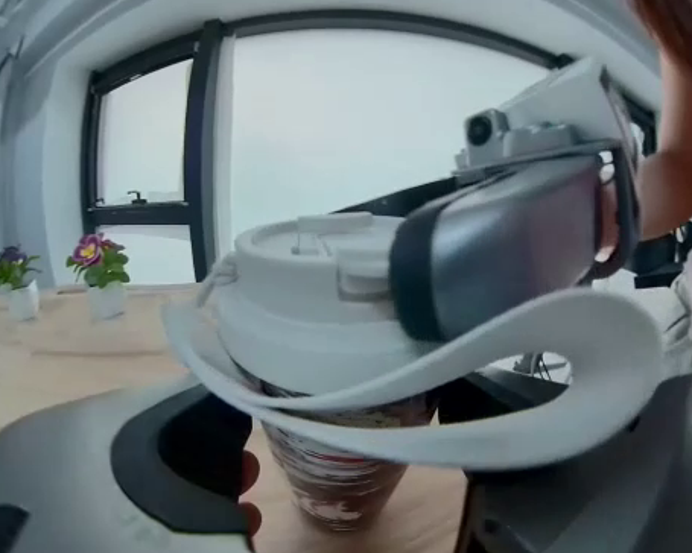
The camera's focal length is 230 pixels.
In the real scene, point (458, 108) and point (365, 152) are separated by 45.3 centimetres, point to point.
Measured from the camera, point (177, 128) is 80.4 centimetres away.
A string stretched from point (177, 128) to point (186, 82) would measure 22.6 centimetres.
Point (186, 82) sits 71.8 centimetres from the camera.
